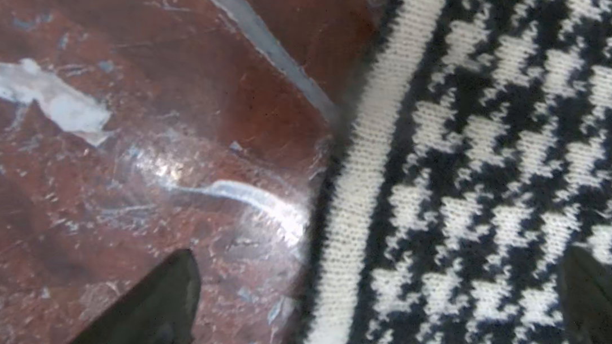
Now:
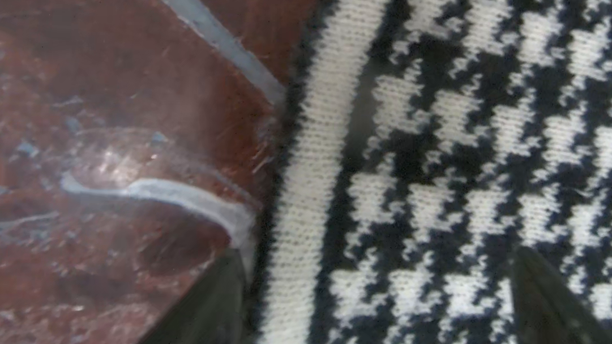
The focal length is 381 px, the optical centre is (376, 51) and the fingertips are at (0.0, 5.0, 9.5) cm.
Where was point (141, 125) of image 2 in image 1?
[222, 136]
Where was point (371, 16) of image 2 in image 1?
[414, 52]
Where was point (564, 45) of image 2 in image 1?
[585, 79]
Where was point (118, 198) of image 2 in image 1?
[200, 195]
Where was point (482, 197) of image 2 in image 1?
[508, 213]
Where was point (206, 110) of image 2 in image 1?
[274, 125]
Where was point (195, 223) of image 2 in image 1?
[260, 220]
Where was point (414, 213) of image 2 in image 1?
[446, 223]
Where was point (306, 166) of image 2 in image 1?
[355, 176]
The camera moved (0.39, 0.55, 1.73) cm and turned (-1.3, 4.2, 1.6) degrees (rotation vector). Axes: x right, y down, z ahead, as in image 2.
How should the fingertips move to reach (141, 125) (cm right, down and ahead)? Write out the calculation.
Match in image 1: (222, 136)
Lens distortion: small
With the camera's turn undone = (222, 136) rotated by (1.3, -4.2, -1.6) degrees = (192, 134)
Shift in x = 192 − 141 = 51 px
Pixels from centre = 192 − 376 = -184 px
Depth = (focal length × move right − pixels from centre × move ahead) ÷ shift = (381 × 0.39 − (-184) × 1.73) ÷ 51 = (148.59 − (-318.32)) ÷ 51 = 466.91 ÷ 51 = 9.2 cm
Right of the camera = (x − centre x) × depth ÷ focal length = (141 − 376) × 9.2 ÷ 381 = -5.7 cm
Down from the camera = (y − centre y) × depth ÷ focal length = (125 − 51) × 9.2 ÷ 381 = 1.8 cm
Offset = (right, down, depth) − fingertips = (-5.7, 1.8, 9.2) − (0.0, 5.0, 9.5) = (-5.7, -3.2, -0.3) cm
Between the fingers? no
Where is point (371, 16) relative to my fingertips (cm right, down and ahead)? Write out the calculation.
Match in image 1: (414, 52)
Lens distortion: small, but non-square pixels can throw off triangulation
Estimated depth ≈ 9.7 cm
Right of the camera = (x − centre x) × depth ÷ focal length = (371 − 376) × 9.7 ÷ 381 = -0.1 cm
Down from the camera = (y − centre y) × depth ÷ focal length = (16 − 51) × 9.7 ÷ 381 = -0.9 cm
Offset = (right, down, depth) − fingertips = (-0.1, -0.9, 9.7) − (0.0, 5.0, 9.5) = (-0.1, -5.9, 0.2) cm
Between the fingers? no
